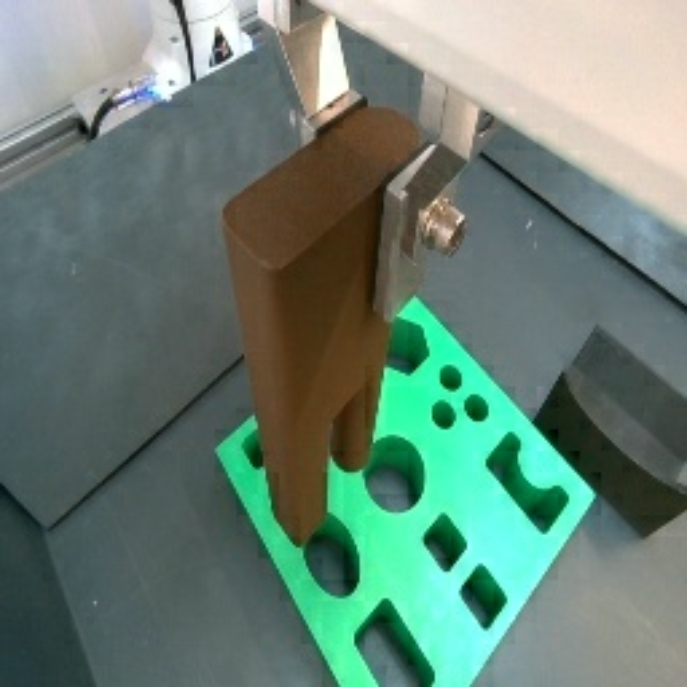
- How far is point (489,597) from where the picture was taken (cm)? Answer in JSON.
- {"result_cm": 33.2}
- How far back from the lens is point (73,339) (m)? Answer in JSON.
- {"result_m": 0.381}
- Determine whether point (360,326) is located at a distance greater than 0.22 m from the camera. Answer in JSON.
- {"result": false}
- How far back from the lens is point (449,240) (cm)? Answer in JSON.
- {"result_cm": 11.4}
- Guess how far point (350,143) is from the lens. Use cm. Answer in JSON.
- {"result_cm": 12.6}
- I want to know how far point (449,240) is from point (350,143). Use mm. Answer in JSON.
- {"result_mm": 38}
